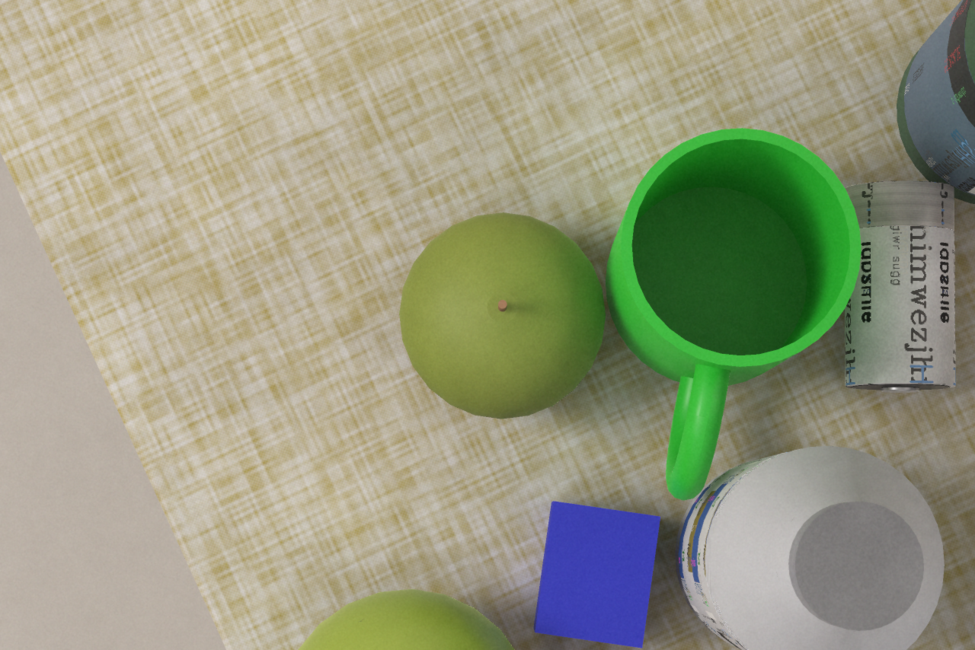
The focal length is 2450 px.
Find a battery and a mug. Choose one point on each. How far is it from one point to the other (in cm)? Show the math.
Battery: pixel (903, 288), depth ≈ 72.6 cm
Mug: pixel (728, 274), depth ≈ 75.5 cm
Gap across the image ≈ 4.9 cm
Depth gap = 75.5 - 72.6 = 2.9 cm
Straight-line distance = sqrt(gap across the image^2 + depth gap^2) = sqrt(4.9^2 + 2.9^2) = 5.7 cm
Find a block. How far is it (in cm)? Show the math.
Position in the image: (596, 574)
Edge pixels: (587, 639), (606, 508)
Apparent span = sqrt((606 - 587)^2 + (639 - 508)^2) = 132 px
True span ≈ 3.9 cm
Distance = focal length * true span / apparent span = 2450 * 3.9 / 132 = 72.4 cm
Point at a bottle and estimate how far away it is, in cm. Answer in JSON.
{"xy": [811, 554], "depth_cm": 56.9}
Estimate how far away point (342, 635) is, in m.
0.695
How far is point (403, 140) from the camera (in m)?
0.763
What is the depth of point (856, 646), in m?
0.603
